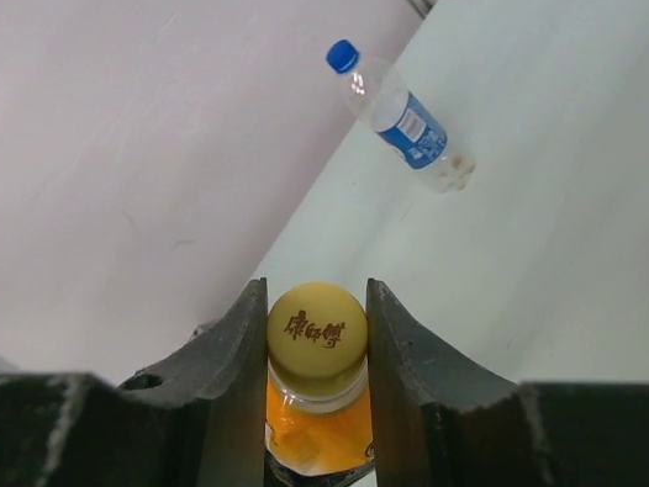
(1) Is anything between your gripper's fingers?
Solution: Yes, a bottle.
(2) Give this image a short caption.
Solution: Robot gripper with two plastic bottles
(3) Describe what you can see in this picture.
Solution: A gripper's two dark fingers are around a bottle with a yellow cap and orange contents or label, while a clear plastic bottle with a blue cap and blue label stands on a pale surface beyond.
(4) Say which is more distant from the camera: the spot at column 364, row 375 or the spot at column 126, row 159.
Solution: The spot at column 126, row 159
